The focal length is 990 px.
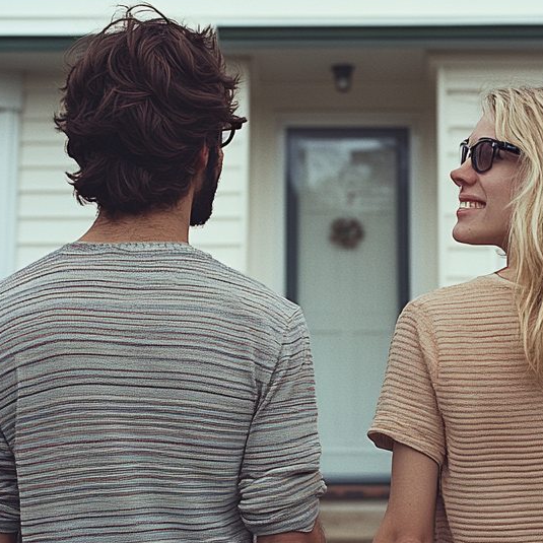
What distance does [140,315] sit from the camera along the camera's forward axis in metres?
1.47

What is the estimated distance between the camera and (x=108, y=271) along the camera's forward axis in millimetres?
1508

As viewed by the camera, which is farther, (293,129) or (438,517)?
(293,129)

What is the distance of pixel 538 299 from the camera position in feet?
5.14

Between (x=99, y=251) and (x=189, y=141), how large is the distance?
0.74 ft

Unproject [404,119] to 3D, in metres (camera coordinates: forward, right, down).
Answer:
(7.26, 0.98, -1.12)

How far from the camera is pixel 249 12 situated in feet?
21.0

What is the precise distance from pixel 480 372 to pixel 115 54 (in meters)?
0.76

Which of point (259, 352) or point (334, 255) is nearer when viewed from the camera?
point (259, 352)

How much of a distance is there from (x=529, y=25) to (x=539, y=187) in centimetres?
480

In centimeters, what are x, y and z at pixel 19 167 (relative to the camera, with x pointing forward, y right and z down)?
(665, -164, -67)

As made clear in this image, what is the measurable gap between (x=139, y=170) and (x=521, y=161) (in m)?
0.66

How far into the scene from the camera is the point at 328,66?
6782 millimetres

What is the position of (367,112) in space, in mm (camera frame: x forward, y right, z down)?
(7269, 708, -1164)

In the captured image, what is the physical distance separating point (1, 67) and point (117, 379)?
565 cm

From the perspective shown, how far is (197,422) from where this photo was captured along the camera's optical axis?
57.3 inches

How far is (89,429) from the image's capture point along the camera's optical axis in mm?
1452

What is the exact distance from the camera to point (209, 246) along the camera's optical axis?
20.9 feet

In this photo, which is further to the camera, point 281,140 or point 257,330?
point 281,140

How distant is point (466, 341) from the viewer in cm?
158

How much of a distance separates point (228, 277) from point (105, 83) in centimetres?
36
